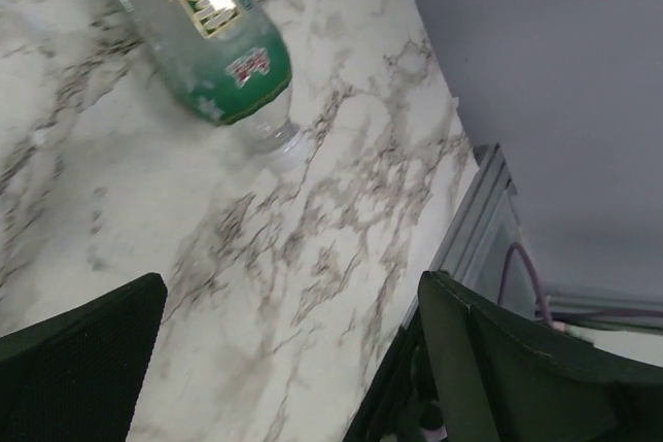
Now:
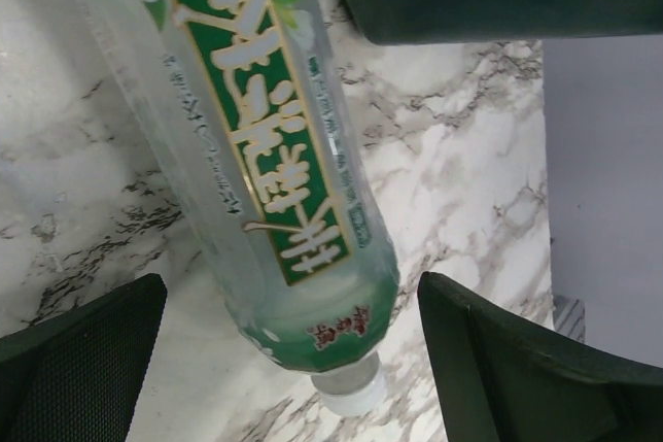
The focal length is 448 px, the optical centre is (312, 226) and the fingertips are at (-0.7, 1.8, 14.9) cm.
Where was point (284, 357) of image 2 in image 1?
[222, 102]
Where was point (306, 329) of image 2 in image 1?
[227, 70]
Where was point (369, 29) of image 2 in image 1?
out of view
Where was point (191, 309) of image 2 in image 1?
[158, 114]
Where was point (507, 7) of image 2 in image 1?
out of view
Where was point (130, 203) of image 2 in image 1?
[97, 35]
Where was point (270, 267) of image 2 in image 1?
[190, 27]
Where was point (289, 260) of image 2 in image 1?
[201, 20]
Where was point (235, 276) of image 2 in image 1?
[174, 47]
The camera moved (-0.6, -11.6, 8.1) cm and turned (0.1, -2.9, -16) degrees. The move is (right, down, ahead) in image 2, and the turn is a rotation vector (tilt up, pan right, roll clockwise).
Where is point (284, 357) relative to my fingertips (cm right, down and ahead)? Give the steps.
In image 1: (222, 102)
Lens distortion: small
With the camera's turn undone = (222, 102) rotated by (-0.1, 2.9, 16) degrees = (282, 87)
Parallax in y = 87 - 357 = -270 px
Pixels from centre = 87 - 226 = -139 px
Depth = (focal length * move down - pixels from centre * move ahead) / parallax = (448 * (-11.6) - (-139) * 8.1) / (-270) = (-5196.8 - (-1125.9)) / (-270) = -4070.9 / (-270) = 15.1 cm
Right of the camera = (x - centre x) * depth / focal length = (284 - 312) * 15.1 / 448 = -0.9 cm
Down from the camera = (y - centre y) * depth / focal length = (357 - 226) * 15.1 / 448 = 4.4 cm
Offset = (right, down, depth) - fingertips = (-0.9, 4.4, 15.1) - (-0.7, 1.8, 14.9) = (-0.2, 2.6, 0.2) cm
Would the fingertips close on that exact spot? maybe
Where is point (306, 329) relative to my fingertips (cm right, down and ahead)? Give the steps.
In image 1: (227, 70)
Lens distortion: small
With the camera's turn undone = (227, 70) rotated by (-0.1, 2.9, 16) degrees = (296, 58)
Parallax in y = 58 - 329 = -271 px
Pixels from centre = 58 - 226 = -168 px
Depth = (focal length * move down - pixels from centre * move ahead) / parallax = (448 * (-11.6) - (-168) * 8.1) / (-271) = (-5196.8 - (-1360.8)) / (-271) = -3836 / (-271) = 14.2 cm
Right of the camera = (x - centre x) * depth / focal length = (306 - 312) * 14.2 / 448 = -0.2 cm
Down from the camera = (y - centre y) * depth / focal length = (329 - 226) * 14.2 / 448 = 3.3 cm
Offset = (right, down, depth) - fingertips = (-0.2, 3.3, 14.2) - (-0.7, 1.8, 14.9) = (0.5, 1.5, -0.7) cm
Would the fingertips close on that exact spot? yes
